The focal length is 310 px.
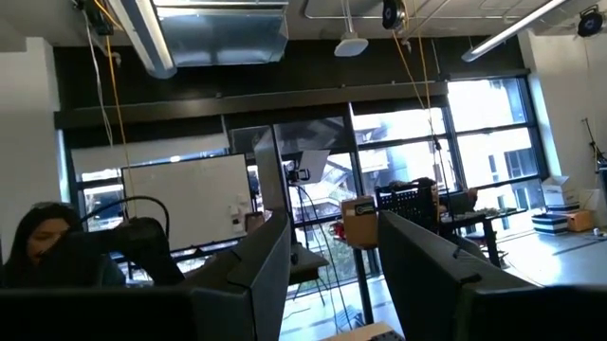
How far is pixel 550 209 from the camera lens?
182.45 inches

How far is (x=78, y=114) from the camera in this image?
2.991 m

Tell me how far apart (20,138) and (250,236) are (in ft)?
12.015

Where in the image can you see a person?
(43, 248)

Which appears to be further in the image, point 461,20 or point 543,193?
point 543,193

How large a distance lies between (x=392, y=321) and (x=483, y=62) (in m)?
4.023

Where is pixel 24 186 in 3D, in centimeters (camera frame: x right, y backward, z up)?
(-248.6, -264.9, -13.8)

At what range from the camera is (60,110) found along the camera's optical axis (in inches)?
116.97

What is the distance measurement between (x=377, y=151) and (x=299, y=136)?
1053 mm

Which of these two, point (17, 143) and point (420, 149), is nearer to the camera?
point (17, 143)

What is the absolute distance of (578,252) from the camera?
3456mm

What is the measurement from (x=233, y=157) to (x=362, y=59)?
2168 millimetres

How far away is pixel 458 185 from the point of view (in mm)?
4346

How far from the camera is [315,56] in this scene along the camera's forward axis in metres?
3.848

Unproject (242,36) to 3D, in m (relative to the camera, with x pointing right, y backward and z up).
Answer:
(-0.648, -2.954, 1.293)

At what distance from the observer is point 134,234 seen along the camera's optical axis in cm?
47.5

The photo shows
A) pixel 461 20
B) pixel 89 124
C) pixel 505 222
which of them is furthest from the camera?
pixel 505 222

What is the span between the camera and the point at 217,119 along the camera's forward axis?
11.360ft
